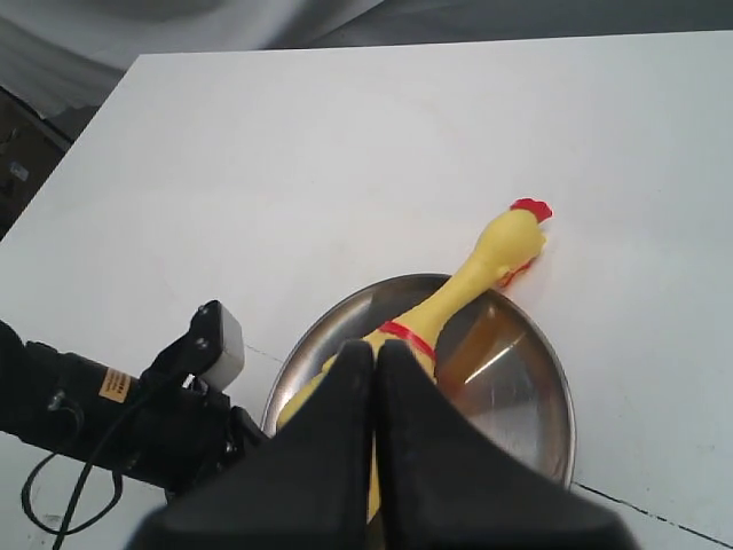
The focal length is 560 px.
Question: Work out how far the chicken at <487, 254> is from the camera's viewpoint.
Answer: 0.452 meters

